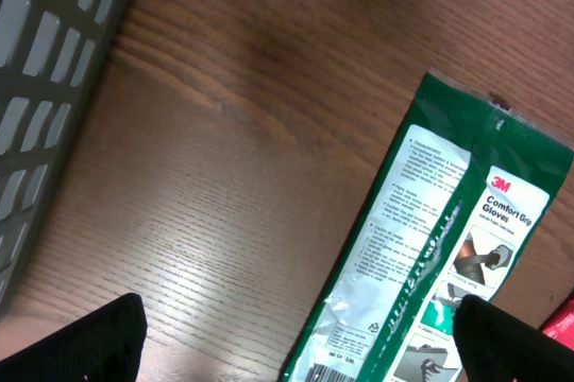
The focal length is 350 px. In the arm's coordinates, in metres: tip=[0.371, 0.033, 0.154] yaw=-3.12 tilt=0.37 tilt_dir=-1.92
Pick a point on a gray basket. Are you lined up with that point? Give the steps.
Gray basket: at (31, 42)
Going straight down, the gripper lands at: (265, 213)
Error right in the image ≈ -0.096 m
Error up in the image ≈ 0.087 m
Image right, in the arm's axes = (cos(yaw), sin(yaw)) = (cos(-3.12), sin(-3.12)) = (-1.000, -0.022)
Image up, in the arm's axes = (-sin(yaw), cos(yaw)) = (0.022, -1.000)
Move = error right × image right + error up × image up = -0.096 × (-1.000, -0.022) + 0.087 × (0.022, -1.000) = (0.098, -0.085) m
New position = tip + move = (0.371, 0.033) + (0.098, -0.085) = (0.469, -0.052) m
Distance to move = √(0.098² + (-0.085)²) = 0.130 m
Lined up (within 0.02 m)? 0.130 ≥ 0.02, so no
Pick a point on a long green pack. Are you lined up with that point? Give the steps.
Long green pack: at (470, 178)
Going straight down, the gripper lands at: (265, 213)
Error right in the image ≈ 0.150 m
Error up in the image ≈ 0.027 m
Image right, in the arm's axes = (cos(yaw), sin(yaw)) = (cos(-3.12), sin(-3.12)) = (-1.000, -0.022)
Image up, in the arm's axes = (-sin(yaw), cos(yaw)) = (0.022, -1.000)
Move = error right × image right + error up × image up = 0.150 × (-1.000, -0.022) + 0.027 × (0.022, -1.000) = (-0.149, -0.030) m
New position = tip + move = (0.371, 0.033) + (-0.149, -0.030) = (0.222, 0.003) m
Distance to move = √((-0.149)² + (-0.030)²) = 0.152 m
Lined up (within 0.02 m)? 0.152 ≥ 0.02, so no
